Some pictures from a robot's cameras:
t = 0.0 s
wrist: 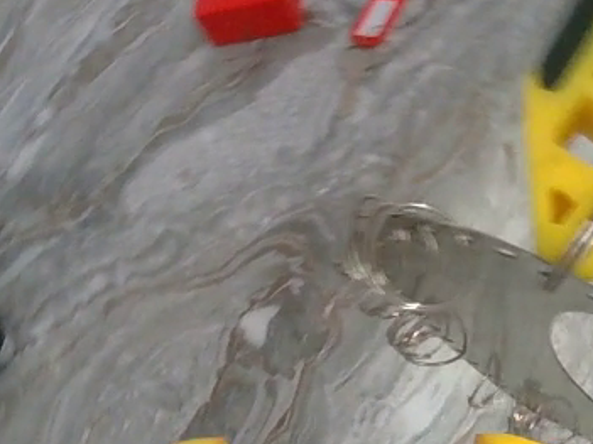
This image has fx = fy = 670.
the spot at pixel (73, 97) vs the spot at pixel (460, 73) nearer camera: spot at pixel (460, 73)
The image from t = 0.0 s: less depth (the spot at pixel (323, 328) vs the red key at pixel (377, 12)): spot at pixel (323, 328)
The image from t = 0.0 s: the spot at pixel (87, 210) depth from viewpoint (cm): 40.8
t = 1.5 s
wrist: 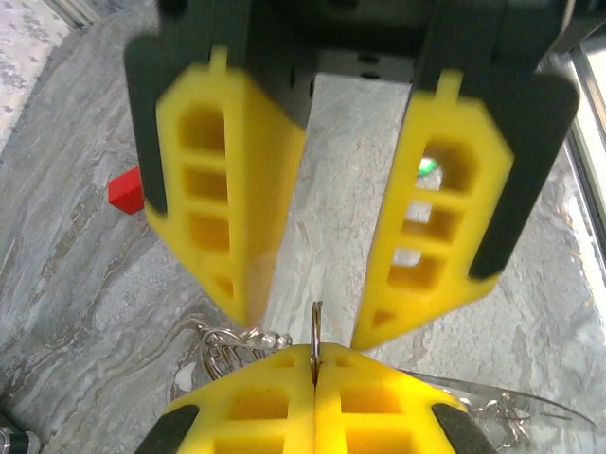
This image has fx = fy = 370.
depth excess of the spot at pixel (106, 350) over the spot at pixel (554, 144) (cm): 27.2
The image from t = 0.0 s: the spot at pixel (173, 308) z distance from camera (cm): 35.4
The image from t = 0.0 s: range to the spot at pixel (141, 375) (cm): 34.3
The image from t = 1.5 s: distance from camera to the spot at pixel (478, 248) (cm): 7.1
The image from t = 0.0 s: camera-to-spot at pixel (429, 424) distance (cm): 28.0
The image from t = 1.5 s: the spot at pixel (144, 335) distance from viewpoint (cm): 32.4
